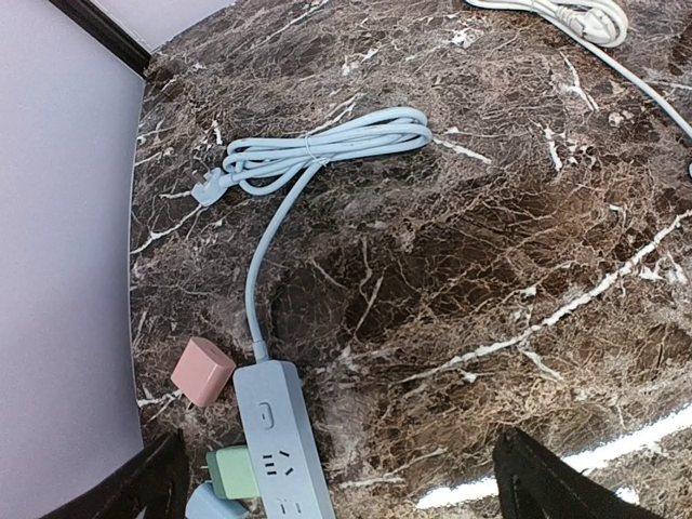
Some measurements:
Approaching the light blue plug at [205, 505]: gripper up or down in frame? Down.
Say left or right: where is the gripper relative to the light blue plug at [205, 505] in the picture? Right.
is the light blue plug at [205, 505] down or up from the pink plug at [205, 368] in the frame Down.
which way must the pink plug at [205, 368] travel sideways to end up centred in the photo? Right.
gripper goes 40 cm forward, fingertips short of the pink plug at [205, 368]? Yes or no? No.
